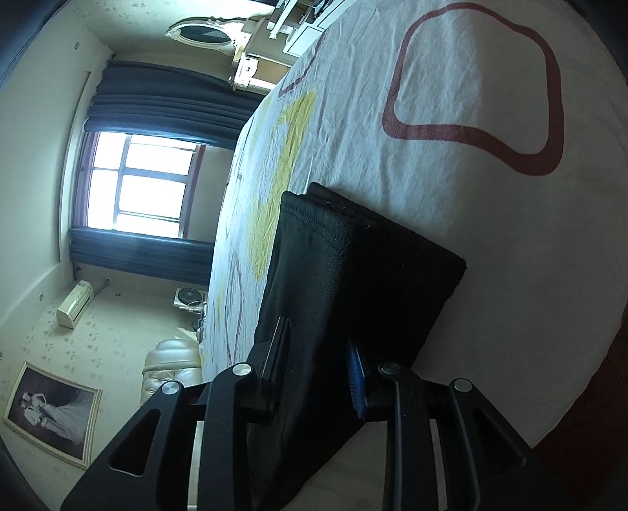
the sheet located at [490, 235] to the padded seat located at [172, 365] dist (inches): 86
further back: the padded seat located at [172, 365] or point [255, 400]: padded seat located at [172, 365]
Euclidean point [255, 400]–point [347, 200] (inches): 4
